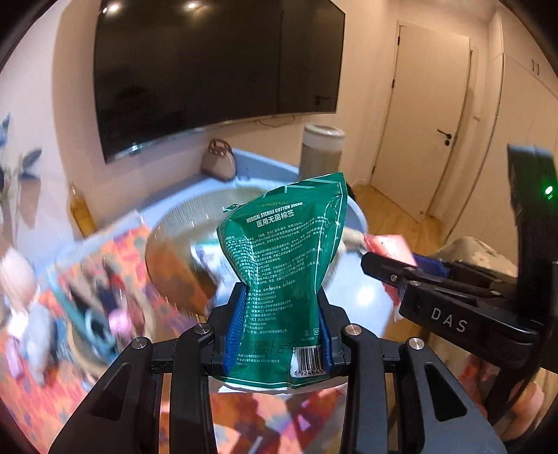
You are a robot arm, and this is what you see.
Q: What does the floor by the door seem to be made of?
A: The floor seems to be made of wood or a wood-look laminate.
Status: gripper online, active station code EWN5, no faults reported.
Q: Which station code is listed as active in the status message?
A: The active station code is EWN5.
Q: Give an estimate of the distance between the spot at (283, 251) and point (430, 285).
A: Roughly 8.9 cm.
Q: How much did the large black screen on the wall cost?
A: The photo can't show what the screen cost, so I can't tell.
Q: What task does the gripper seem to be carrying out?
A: It seems to be picking up or moving a shiny green packet above a cluttered table.
